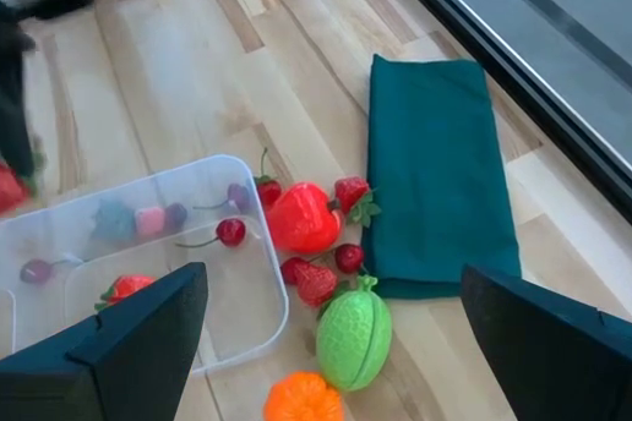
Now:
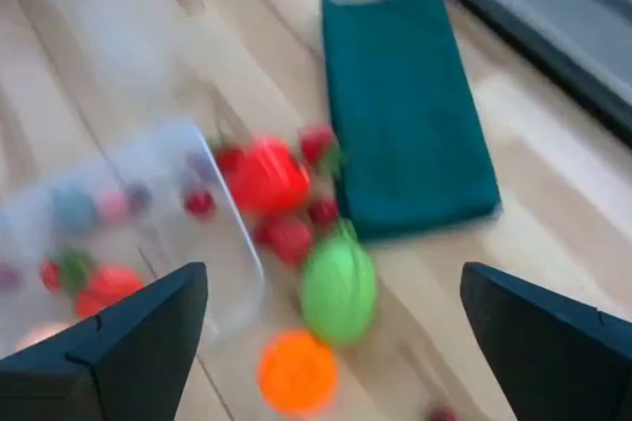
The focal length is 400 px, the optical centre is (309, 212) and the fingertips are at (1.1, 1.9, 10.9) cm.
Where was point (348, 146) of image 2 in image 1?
[380, 197]
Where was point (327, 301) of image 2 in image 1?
[343, 347]
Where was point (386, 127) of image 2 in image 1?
[418, 185]
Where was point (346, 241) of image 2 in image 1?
[367, 291]
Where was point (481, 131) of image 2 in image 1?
[509, 203]
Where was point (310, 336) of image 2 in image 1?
[321, 378]
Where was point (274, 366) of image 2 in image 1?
[284, 404]
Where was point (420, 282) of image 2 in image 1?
[433, 341]
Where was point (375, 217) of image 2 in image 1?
[398, 271]
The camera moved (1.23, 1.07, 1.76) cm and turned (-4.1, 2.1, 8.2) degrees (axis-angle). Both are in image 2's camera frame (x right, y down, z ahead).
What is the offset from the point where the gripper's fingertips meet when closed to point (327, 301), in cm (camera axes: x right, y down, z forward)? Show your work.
Match in image 1: (343, 347)
Lens distortion: small
Corrected for the turn = (343, 347) rotated by (4.1, -2.1, -8.2) degrees = (344, 311)
Shift in x = 344 - 327 = 17 px
Pixels from centre = 344 - 309 = 35 px
Depth = (focal length * move right - pixels from centre * move ahead) / shift = (400 * 1.23 - 35 * 1.76) / 17 = (492 - 61.6) / 17 = 430.4 / 17 = 25.3 cm
Right of the camera = (x - centre x) * depth / focal length = (327 - 309) * 25.3 / 400 = 1.1 cm
Down from the camera = (y - centre y) * depth / focal length = (301 - 212) * 25.3 / 400 = 5.6 cm
Offset = (right, down, depth) - fingertips = (1.1, 5.6, 25.3) - (1.1, 1.9, 10.9) = (0.0, 3.7, 14.4) cm
Would the fingertips close on that exact spot? no
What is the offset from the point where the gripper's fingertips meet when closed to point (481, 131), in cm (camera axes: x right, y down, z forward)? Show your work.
Match in image 1: (509, 203)
Lens distortion: small
Corrected for the turn = (509, 203) rotated by (4.1, -2.1, -8.2) degrees = (487, 148)
Shift in y = 148 - 131 = 17 px
Pixels from centre = 148 - 212 = -64 px
Depth = (focal length * move down - pixels from centre * move ahead) / shift = (400 * 1.07 - (-64) * 1.76) / 17 = (428 - (-112.64)) / 17 = 540.64 / 17 = 31.8 cm
Right of the camera ~ 13.9 cm
Down from the camera ~ -6.5 cm
Offset = (right, down, depth) - fingertips = (13.9, -6.5, 31.8) - (1.1, 1.9, 10.9) = (12.8, -8.4, 20.9) cm
Would the fingertips close on that exact spot? no
